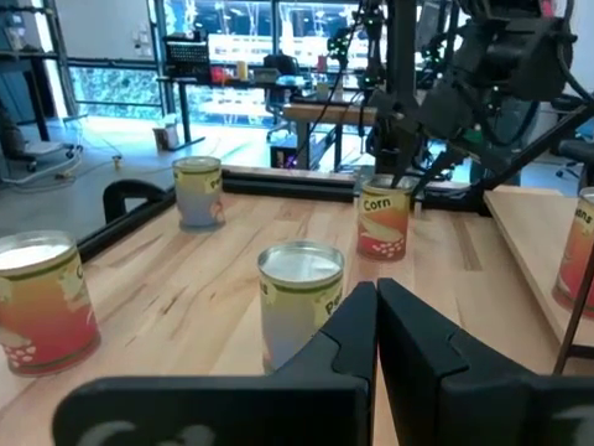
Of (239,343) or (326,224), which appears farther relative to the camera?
(326,224)

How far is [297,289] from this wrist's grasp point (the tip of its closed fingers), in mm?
182

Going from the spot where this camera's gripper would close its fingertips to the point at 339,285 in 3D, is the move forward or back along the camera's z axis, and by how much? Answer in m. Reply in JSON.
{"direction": "forward", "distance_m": 0.200}

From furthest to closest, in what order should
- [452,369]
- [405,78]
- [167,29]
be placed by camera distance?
[167,29] > [405,78] > [452,369]

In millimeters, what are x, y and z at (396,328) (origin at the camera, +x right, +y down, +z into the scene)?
(21, 22, 81)

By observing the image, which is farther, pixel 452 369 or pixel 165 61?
pixel 165 61

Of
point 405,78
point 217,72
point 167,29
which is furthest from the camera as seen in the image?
point 167,29

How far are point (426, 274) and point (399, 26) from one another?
385mm

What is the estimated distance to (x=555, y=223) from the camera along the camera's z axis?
0.512 meters

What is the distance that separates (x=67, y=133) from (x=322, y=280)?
16.241 feet

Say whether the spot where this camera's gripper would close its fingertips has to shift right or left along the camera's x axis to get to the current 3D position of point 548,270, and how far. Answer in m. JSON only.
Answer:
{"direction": "right", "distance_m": 0.244}

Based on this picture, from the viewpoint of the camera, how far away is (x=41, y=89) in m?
4.205

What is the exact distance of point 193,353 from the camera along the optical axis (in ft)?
1.181

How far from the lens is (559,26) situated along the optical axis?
1.157 ft

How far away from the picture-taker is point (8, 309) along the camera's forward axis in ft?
1.035

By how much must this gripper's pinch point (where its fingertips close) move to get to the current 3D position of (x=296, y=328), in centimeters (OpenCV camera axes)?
(-2.1, 5.9, 19.3)

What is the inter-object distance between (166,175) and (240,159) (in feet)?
2.112

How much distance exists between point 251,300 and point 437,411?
38.6 centimetres

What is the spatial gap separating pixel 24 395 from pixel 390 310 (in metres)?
0.346

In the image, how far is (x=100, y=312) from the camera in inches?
16.49

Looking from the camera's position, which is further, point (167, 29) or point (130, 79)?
point (130, 79)

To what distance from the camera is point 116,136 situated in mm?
4892

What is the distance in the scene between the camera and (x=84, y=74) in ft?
14.790

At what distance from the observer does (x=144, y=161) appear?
3978mm

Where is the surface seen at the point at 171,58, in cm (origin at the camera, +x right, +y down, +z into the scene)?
(-117.3, -154.7, 391.2)

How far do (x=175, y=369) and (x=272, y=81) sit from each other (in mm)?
3590

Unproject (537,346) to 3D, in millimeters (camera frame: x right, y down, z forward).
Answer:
(227, 116, 354)
